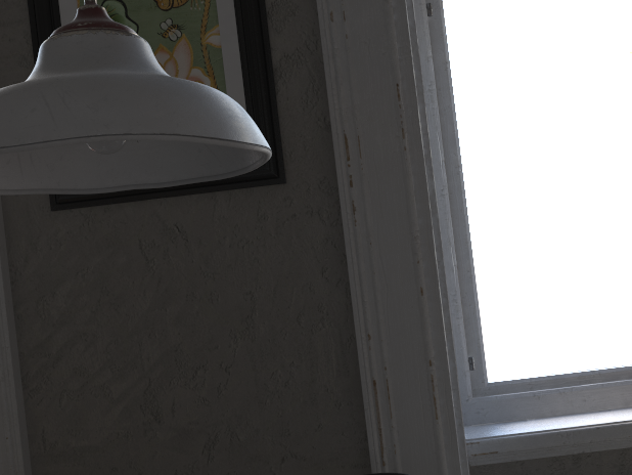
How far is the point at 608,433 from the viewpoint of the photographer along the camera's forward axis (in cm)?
206

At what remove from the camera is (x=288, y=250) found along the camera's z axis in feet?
6.63

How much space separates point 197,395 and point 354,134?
2.19 feet

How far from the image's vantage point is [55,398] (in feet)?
6.79

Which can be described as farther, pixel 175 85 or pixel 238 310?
pixel 238 310

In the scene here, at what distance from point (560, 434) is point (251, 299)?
2.59 ft

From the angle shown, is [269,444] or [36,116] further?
[269,444]

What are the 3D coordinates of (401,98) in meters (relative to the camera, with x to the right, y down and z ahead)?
(0.19, -0.30, 1.97)

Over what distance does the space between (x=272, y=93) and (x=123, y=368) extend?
27.0 inches

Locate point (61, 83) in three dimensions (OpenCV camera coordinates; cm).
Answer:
(-25, -15, 96)

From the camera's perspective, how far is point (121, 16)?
2.09 metres

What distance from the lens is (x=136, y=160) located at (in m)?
1.28

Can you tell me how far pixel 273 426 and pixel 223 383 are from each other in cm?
15

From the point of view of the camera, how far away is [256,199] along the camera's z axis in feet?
6.68

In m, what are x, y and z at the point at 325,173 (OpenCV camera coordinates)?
(0.02, -0.14, 2.02)

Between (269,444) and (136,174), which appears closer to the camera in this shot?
(136,174)

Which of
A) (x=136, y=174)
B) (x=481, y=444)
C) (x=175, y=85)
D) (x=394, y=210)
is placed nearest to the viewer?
(x=175, y=85)

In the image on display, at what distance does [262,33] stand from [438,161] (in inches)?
23.1

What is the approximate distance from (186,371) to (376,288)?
1.51 ft

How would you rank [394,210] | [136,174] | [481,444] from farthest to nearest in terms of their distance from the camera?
1. [481,444]
2. [394,210]
3. [136,174]

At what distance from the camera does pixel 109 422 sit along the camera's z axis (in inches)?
80.8

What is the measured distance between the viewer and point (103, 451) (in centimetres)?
205

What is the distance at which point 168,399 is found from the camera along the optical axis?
204cm
